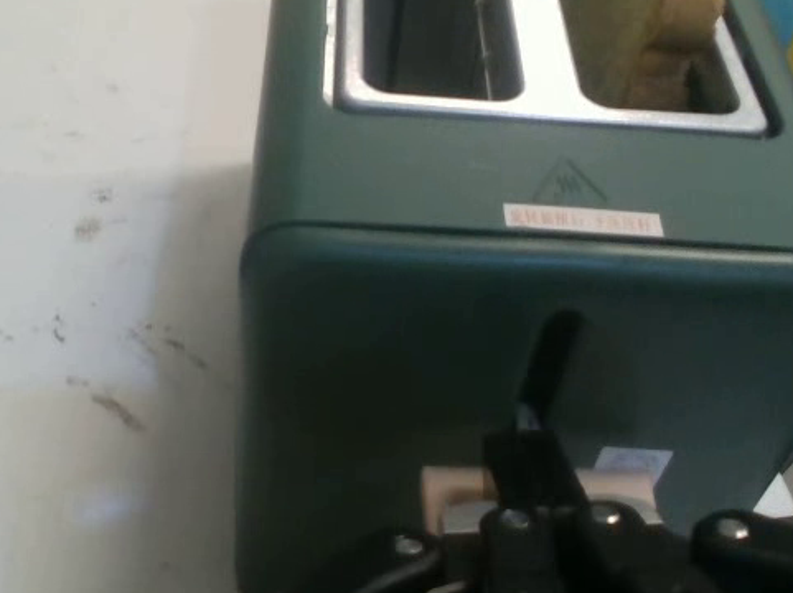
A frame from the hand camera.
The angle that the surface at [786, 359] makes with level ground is 88°.
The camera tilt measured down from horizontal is 47°.
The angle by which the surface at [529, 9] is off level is 1°.
